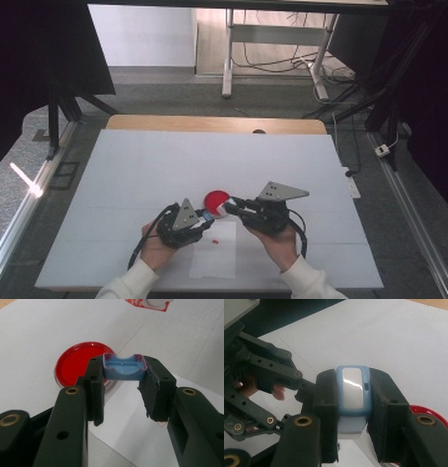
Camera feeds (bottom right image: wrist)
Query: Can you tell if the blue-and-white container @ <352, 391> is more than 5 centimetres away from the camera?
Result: yes
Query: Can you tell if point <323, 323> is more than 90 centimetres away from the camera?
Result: no
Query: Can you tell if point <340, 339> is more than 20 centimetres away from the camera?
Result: yes
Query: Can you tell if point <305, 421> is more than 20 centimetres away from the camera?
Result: no
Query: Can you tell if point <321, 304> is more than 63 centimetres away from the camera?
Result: yes
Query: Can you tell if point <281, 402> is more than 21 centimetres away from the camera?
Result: yes
